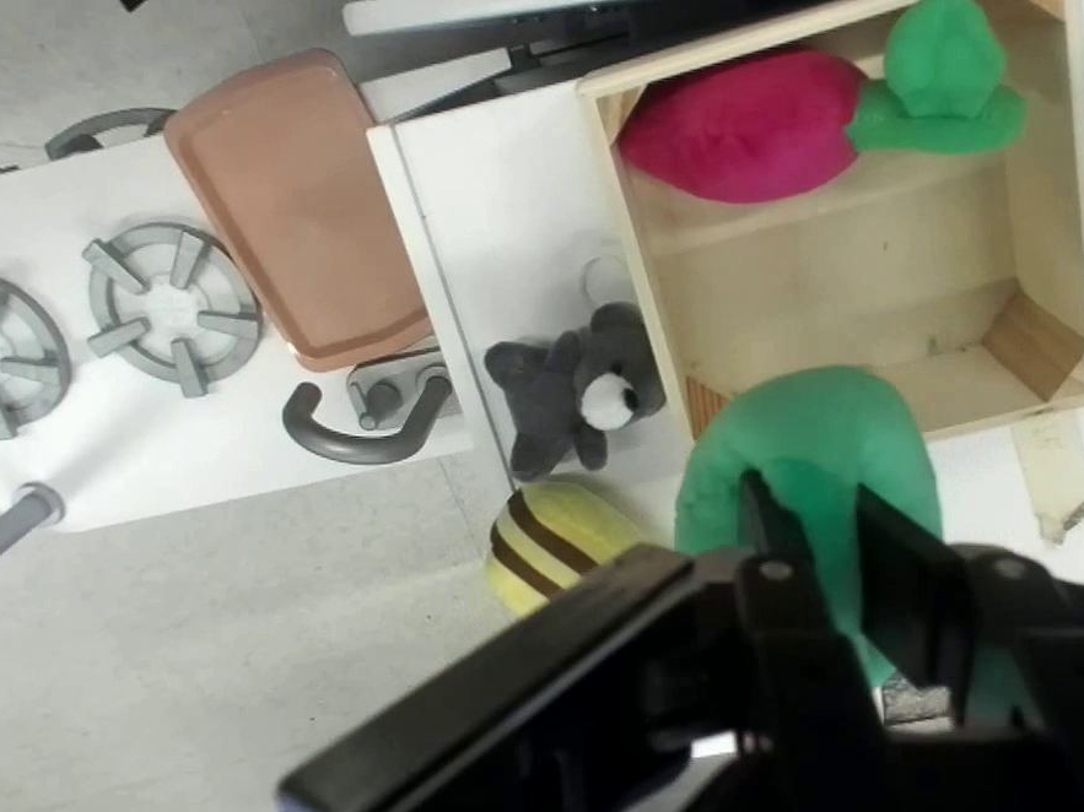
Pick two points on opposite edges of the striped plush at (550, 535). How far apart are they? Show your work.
Actual size ≈ 5.0 cm
Endpoints: (487, 573), (606, 502)
Size in the image = √((606 - 487)² + (573 - 502)²) = 139 px
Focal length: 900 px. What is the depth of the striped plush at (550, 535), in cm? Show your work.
Distance = focal length × actual size / size in the image = 900 × 5.0 / 139 = 32.4 cm
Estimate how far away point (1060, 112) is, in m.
0.246
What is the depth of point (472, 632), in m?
1.421
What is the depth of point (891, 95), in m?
0.256
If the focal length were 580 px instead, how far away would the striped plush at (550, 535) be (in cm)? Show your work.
Distance = focal length × actual size / size in the image = 580 × 5.0 / 139 = 20.9 cm
